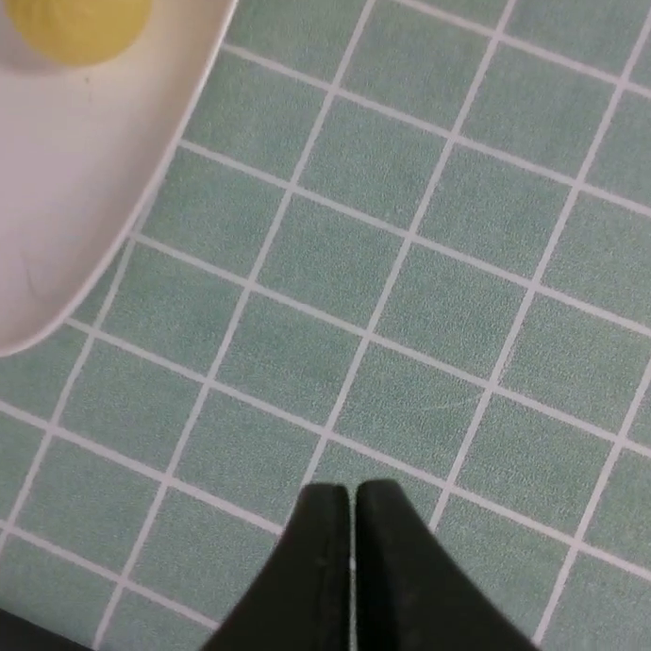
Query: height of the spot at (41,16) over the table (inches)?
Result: 1.8
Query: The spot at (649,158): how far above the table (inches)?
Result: 0.0
